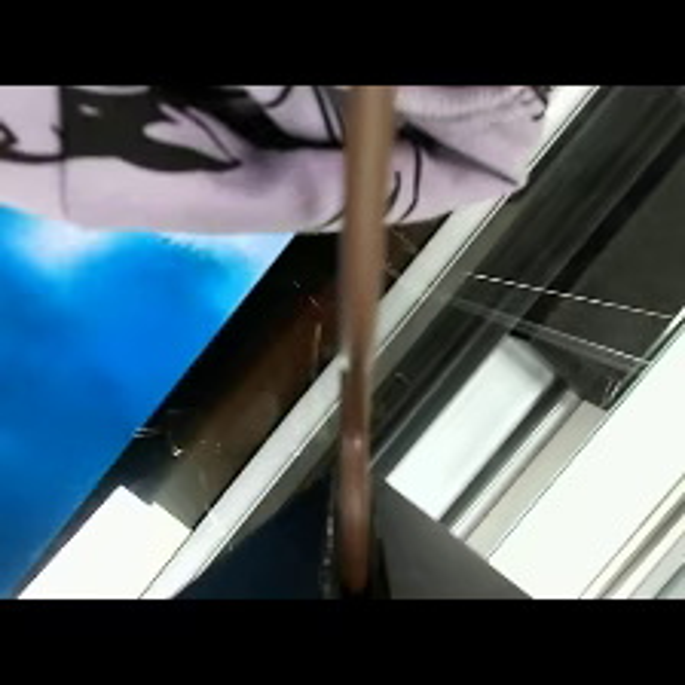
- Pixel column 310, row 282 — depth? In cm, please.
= 25.8
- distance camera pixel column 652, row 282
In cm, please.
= 24.8
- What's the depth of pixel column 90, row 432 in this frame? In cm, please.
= 25.9
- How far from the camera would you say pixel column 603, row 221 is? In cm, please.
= 25.3
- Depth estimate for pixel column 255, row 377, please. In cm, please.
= 26.4
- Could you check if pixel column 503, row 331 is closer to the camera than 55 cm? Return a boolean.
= true
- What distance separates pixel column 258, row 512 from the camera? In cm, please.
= 27.4
